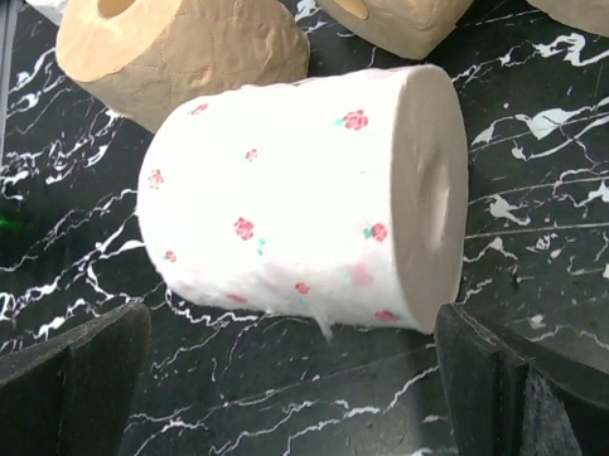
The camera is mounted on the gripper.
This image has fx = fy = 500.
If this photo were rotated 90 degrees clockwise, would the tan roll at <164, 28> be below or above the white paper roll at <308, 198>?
above
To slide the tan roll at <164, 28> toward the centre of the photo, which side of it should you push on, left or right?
left
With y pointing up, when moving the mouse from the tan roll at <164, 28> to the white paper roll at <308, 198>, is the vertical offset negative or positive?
negative
